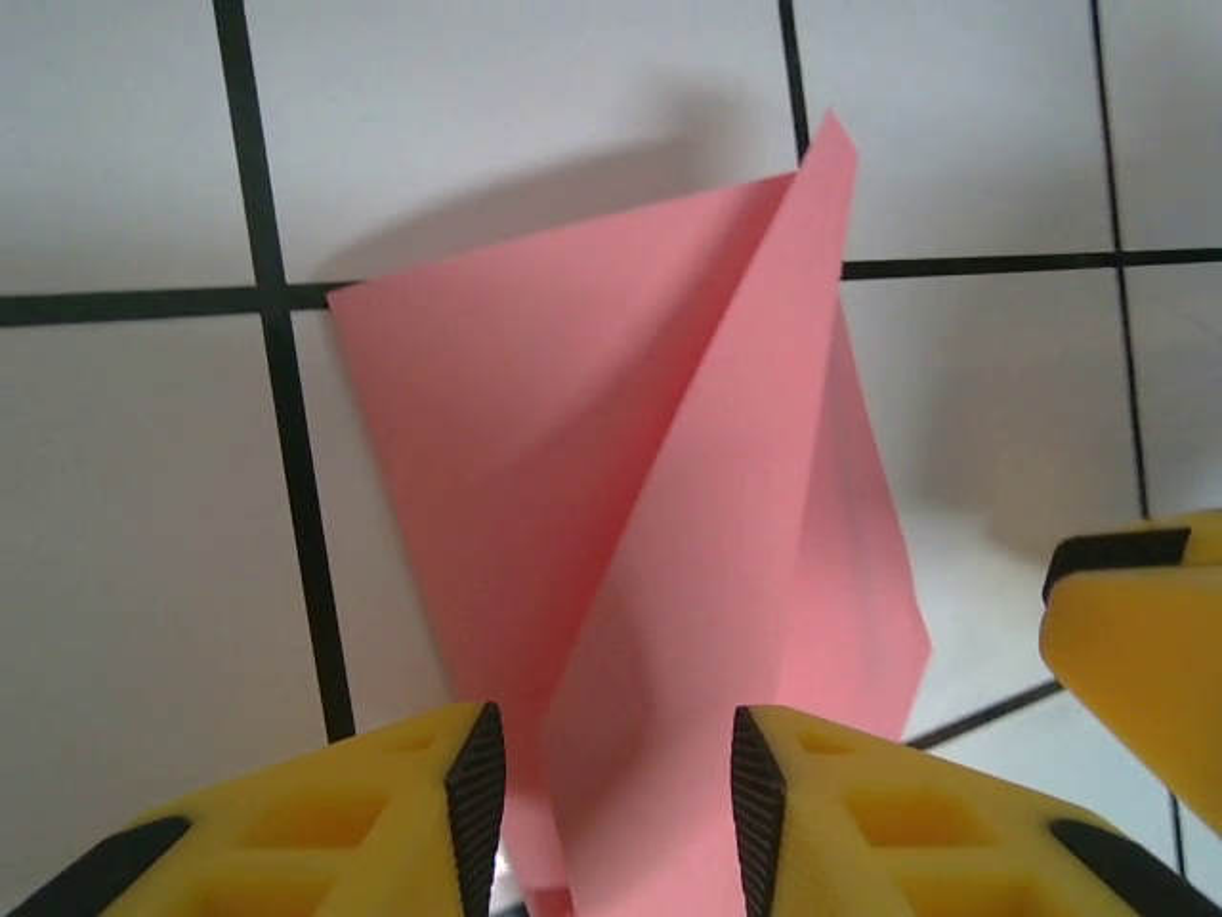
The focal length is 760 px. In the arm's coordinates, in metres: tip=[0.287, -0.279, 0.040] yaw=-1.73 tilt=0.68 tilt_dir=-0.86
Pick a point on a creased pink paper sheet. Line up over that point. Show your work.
Creased pink paper sheet: at (617, 421)
Spot straight below the gripper: (528, 681)
Error right in the picture ≈ 0.016 m
Error up in the picture ≈ 0.042 m
Picture right, in the arm's axes = (cos(yaw), sin(yaw)) = (cos(-1.73), sin(-1.73)) = (-0.159, -0.987)
Picture up, in the arm's axes = (-sin(yaw), cos(yaw)) = (0.987, -0.159)
Move = error right × picture right + error up × picture up = 0.016 × (-0.159, -0.987) + 0.042 × (0.987, -0.159) = (0.039, -0.022) m
Goal = tip + move = (0.287, -0.279) + (0.039, -0.022) = (0.326, -0.301) m
Distance to move = √(0.039² + (-0.022)²) = 0.045 m
Already lined up (within 0.02 m)? 0.045 ≥ 0.02, so no
